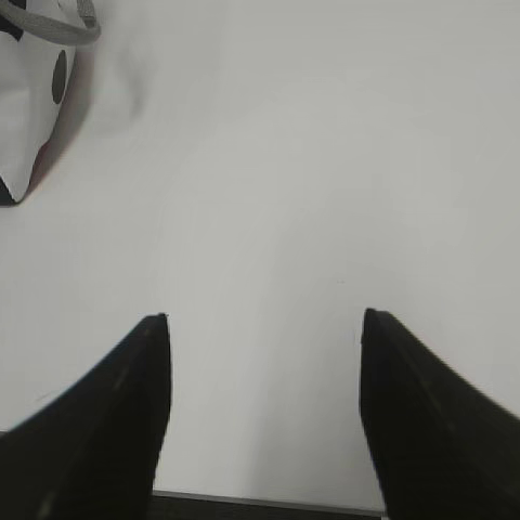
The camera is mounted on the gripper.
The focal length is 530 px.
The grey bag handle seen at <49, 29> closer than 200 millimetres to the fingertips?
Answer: no
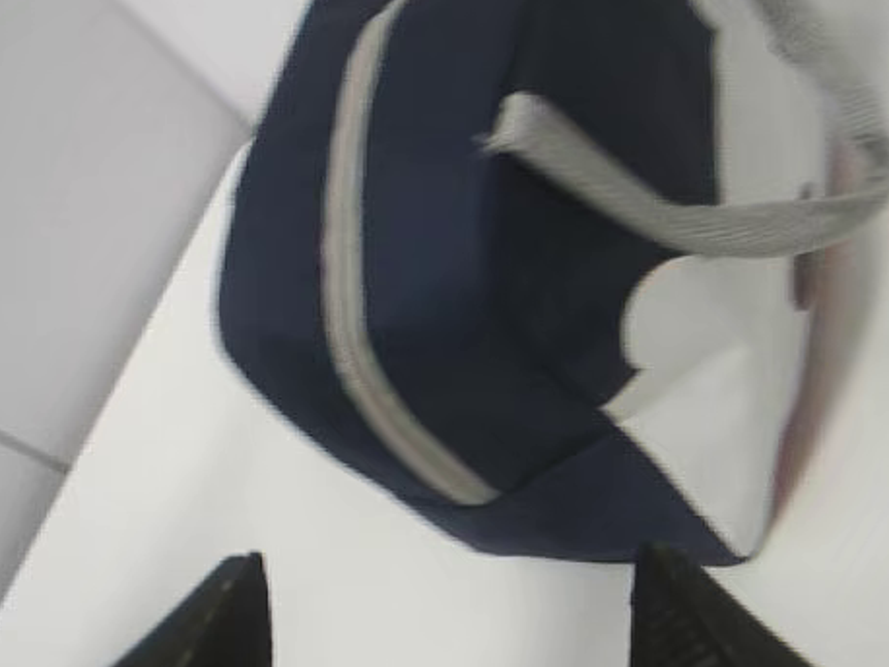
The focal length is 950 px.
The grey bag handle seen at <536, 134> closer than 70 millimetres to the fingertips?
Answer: no
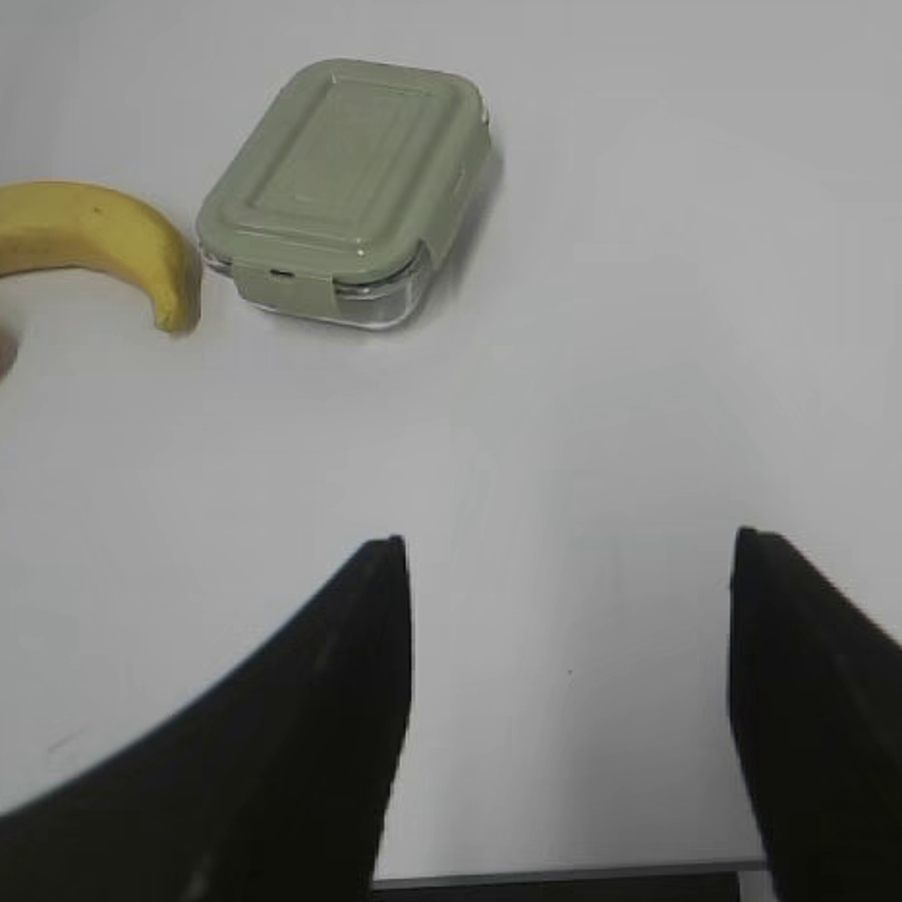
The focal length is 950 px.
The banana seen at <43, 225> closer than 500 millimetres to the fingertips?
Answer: yes
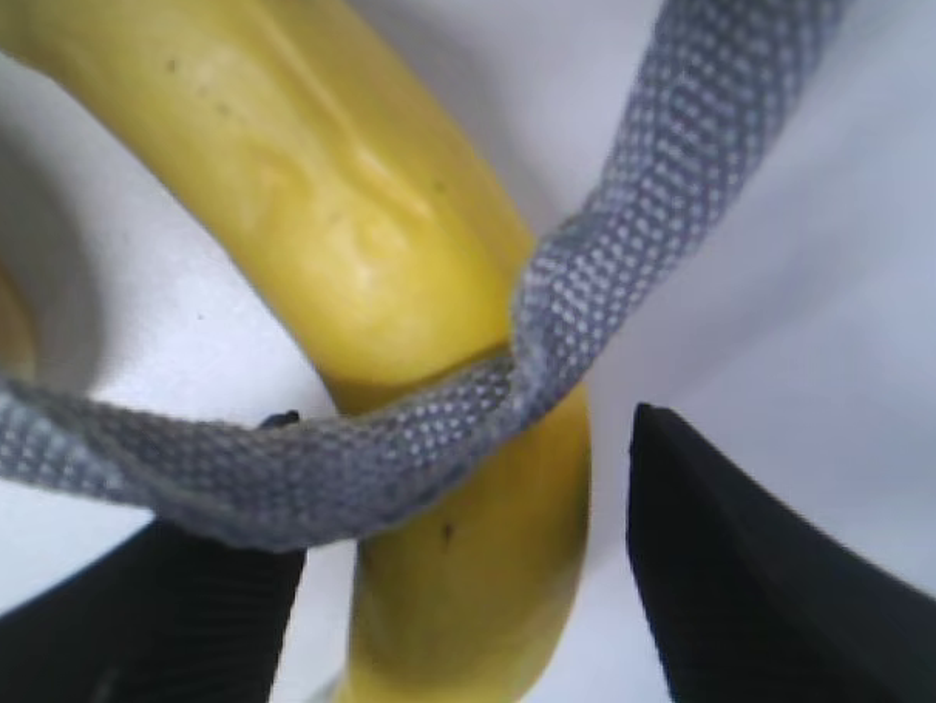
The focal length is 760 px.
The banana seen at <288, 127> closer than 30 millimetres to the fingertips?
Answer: no
